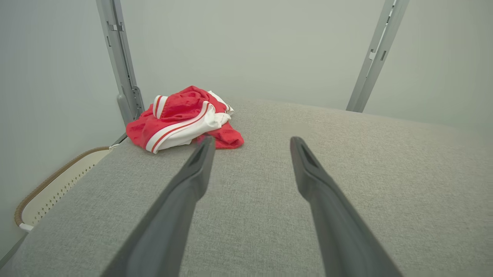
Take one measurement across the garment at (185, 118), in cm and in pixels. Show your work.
Physical size ≈ 18.8 cm
Endpoints: (131, 122), (230, 116)
Size in pixels = √((230 - 131)² + (122 - 116)²) = 99 px
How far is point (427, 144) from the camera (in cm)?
37.0
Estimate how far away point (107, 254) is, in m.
0.19
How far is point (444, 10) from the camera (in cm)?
58.4
